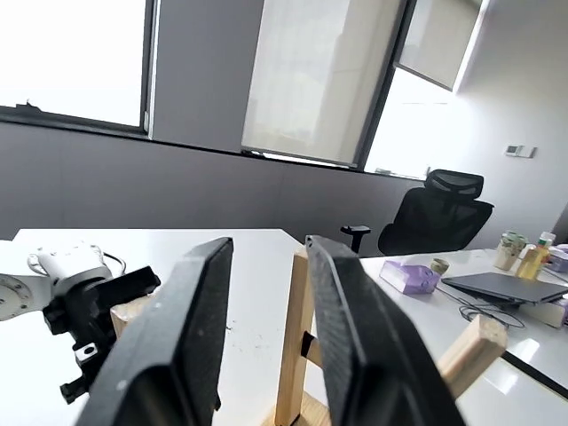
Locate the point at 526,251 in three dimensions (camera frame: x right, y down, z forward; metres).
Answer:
(0.939, 0.088, 1.006)

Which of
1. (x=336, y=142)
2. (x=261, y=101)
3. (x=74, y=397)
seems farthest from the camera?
(x=336, y=142)

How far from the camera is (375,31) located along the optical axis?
1.74m

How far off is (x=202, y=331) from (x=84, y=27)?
5.000 feet

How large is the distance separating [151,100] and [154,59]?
16.4 centimetres

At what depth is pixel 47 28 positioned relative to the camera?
3.374 feet

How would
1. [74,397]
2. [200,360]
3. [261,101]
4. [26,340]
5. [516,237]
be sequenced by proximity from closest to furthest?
[200,360], [74,397], [26,340], [516,237], [261,101]

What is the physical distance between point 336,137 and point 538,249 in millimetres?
1274

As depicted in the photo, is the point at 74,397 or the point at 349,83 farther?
the point at 349,83

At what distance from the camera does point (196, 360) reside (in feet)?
0.20

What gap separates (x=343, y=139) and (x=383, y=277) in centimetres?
137.5

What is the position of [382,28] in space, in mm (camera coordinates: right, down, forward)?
(690, -1297, 1754)

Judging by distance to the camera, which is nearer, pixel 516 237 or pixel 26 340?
pixel 26 340

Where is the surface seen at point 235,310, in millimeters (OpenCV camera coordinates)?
(-81, 163, 534)

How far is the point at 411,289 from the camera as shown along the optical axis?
29.17 inches

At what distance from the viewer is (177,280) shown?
2.74 inches

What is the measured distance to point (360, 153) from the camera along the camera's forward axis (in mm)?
2031

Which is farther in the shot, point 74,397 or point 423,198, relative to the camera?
point 423,198

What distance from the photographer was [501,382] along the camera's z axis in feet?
1.59

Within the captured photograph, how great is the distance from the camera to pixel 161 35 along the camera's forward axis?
112.9 centimetres

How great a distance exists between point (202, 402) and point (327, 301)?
40 mm

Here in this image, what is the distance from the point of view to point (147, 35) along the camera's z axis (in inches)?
46.43

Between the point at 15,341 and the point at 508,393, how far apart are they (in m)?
0.78
